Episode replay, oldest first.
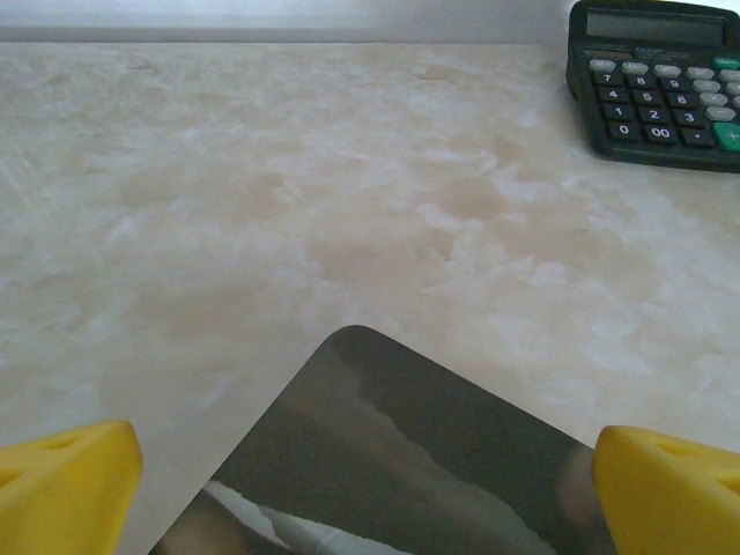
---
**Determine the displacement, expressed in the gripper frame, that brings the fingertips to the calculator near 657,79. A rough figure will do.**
Right by 0.19 m / up by 0.06 m / forward by 0.26 m

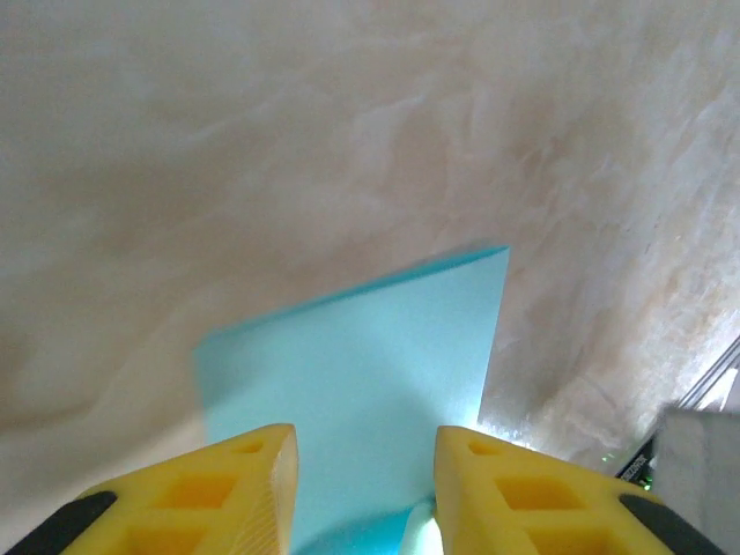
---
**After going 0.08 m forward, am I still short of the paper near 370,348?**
No

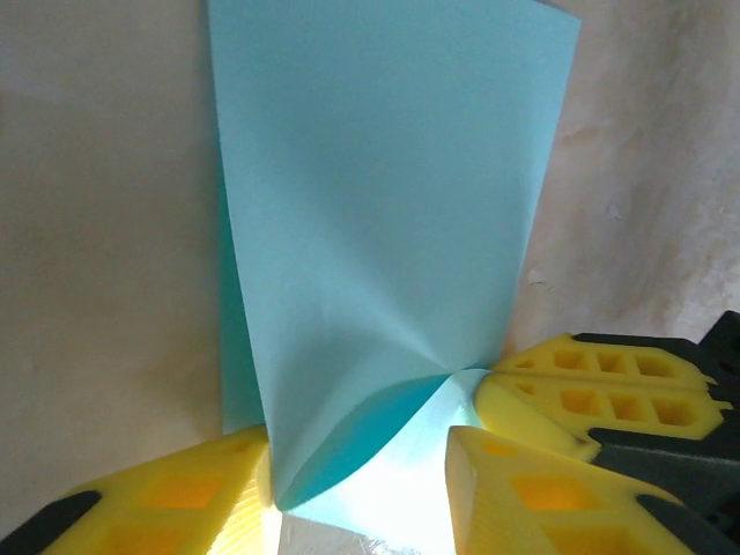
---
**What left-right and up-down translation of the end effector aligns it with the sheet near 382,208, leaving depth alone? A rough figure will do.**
Right by 0.00 m / up by 0.04 m

